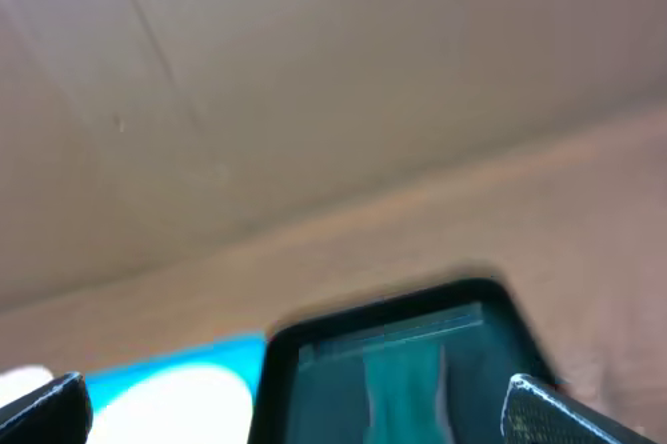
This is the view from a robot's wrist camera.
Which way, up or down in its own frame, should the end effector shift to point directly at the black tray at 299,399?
down
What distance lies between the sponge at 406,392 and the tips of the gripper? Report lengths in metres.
approx. 0.233 metres
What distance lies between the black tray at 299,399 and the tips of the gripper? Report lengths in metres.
approx. 0.258 metres
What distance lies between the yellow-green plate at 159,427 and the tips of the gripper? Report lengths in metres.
approx. 0.321 metres
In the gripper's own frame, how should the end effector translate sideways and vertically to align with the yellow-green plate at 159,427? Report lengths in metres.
0.117 metres to the left, then 0.227 metres down
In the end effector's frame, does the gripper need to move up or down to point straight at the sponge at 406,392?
down
